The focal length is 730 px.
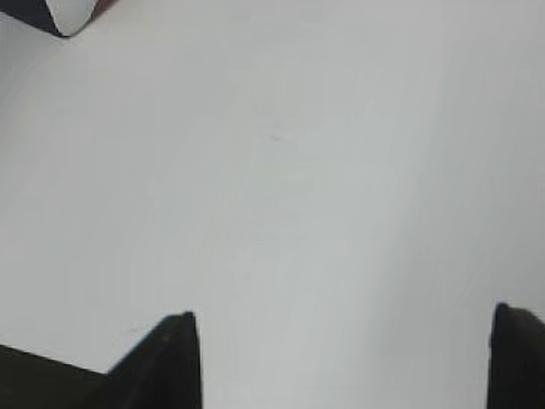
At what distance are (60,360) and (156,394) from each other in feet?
0.93

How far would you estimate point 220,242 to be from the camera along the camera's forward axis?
369 millimetres

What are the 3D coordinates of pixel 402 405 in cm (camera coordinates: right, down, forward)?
(5.9, 9.2, 33.2)

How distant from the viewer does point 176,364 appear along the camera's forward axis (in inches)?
4.09

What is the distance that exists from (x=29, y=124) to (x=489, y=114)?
0.24 m

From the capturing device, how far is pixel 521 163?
0.36 meters

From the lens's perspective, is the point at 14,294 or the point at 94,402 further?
the point at 14,294

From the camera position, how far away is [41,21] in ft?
1.35

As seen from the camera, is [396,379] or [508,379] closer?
[508,379]

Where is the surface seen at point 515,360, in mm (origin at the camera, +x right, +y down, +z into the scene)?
(34, 22, 99)

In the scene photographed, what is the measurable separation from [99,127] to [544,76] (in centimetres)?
23.5

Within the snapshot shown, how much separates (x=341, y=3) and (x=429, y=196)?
121mm

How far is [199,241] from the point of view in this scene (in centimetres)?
37.1

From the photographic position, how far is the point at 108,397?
9.3 cm

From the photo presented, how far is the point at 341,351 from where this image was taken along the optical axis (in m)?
0.34

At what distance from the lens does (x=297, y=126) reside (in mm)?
384

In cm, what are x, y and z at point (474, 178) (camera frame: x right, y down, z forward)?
(10.1, -1.3, 36.1)

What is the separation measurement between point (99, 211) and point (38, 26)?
113mm

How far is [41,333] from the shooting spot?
36.7cm

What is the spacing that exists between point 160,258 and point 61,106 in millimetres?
103

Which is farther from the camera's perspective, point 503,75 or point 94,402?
point 503,75
